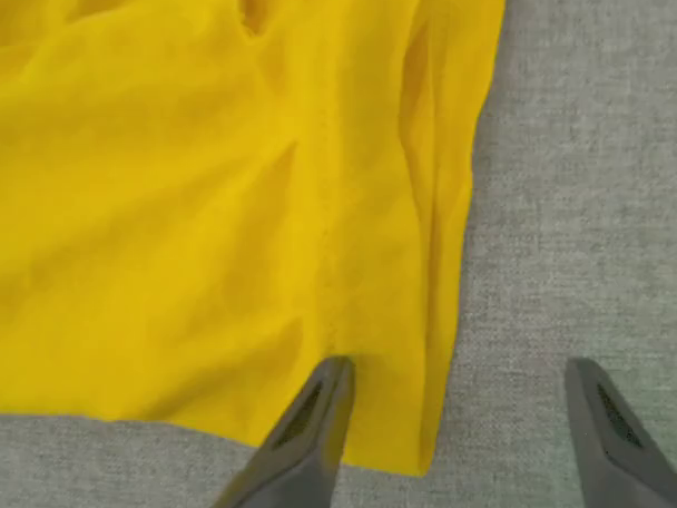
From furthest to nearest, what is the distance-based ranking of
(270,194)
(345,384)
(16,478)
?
(16,478) → (270,194) → (345,384)

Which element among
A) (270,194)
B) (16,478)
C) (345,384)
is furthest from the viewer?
(16,478)

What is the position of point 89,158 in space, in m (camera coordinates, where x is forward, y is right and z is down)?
(0.134, -0.053, -0.020)

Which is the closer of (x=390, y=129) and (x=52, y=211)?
(x=390, y=129)

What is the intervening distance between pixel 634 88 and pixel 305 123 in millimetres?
68

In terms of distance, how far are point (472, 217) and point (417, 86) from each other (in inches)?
1.13

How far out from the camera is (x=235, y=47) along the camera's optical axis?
124mm

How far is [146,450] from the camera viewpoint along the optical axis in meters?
0.130

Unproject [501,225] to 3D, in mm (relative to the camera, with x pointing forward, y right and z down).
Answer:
(110, 33, -6)

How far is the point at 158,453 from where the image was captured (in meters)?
0.129

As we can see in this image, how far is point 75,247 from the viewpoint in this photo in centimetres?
13.1

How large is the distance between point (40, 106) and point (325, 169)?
0.066 meters

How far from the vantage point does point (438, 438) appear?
0.355 feet

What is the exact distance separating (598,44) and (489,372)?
73 mm

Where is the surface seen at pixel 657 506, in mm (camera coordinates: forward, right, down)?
(63, 41, 33)

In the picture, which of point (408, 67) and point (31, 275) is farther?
point (31, 275)

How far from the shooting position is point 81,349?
129 millimetres

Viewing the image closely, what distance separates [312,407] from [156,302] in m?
0.047

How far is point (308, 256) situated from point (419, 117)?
36mm

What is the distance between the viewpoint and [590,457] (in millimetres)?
78

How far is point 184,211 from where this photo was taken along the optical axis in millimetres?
125

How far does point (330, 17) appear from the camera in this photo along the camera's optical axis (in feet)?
0.381

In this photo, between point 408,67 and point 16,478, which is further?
point 16,478
